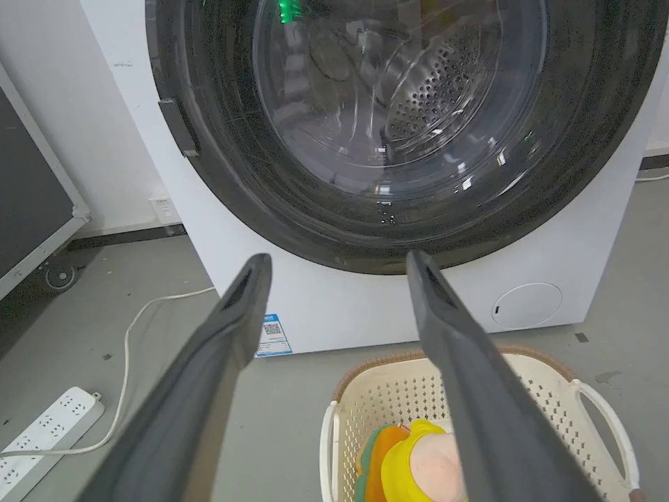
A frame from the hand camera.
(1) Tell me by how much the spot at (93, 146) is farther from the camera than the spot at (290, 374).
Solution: About 353 millimeters
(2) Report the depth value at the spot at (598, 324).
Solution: About 604 millimeters
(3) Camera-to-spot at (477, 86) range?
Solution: About 392 millimeters
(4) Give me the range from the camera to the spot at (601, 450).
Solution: About 336 millimeters
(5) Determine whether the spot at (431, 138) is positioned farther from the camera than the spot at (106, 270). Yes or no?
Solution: No
